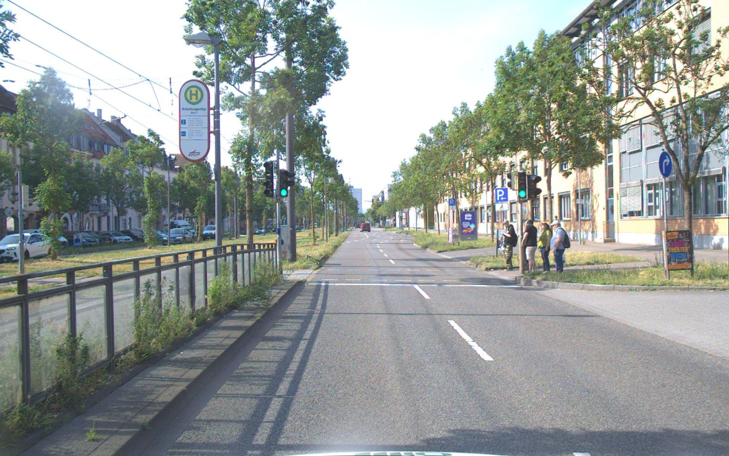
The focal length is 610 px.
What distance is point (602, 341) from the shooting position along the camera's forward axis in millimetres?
8474

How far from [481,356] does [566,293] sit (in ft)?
25.5

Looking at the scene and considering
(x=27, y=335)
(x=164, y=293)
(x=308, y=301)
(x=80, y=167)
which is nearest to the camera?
(x=27, y=335)

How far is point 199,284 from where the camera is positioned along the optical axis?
8655mm

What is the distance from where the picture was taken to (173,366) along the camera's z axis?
616cm

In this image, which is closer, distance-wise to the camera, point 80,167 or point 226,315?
point 226,315

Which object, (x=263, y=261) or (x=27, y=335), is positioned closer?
(x=27, y=335)

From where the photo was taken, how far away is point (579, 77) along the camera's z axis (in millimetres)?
16289

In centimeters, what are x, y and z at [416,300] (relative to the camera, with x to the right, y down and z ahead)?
(98, 153, 1302)

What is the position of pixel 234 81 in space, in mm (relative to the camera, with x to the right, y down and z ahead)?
(-3895, -3921, 17617)

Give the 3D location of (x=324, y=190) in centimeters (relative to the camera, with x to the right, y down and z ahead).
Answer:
(-401, -284, 5348)

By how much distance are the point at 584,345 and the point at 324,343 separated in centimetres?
348

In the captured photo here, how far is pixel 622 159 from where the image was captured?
118 ft

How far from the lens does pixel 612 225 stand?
121ft

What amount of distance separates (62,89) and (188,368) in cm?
2581

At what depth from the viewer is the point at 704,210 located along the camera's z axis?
1085 inches

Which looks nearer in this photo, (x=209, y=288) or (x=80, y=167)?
(x=209, y=288)

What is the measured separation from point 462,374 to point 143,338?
129 inches

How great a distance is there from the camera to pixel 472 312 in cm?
1123

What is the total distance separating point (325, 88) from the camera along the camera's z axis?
17.3m

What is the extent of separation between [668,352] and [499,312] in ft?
12.4

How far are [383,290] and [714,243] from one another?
18.8 m

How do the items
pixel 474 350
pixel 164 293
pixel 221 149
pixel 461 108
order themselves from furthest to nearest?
pixel 461 108 → pixel 221 149 → pixel 474 350 → pixel 164 293
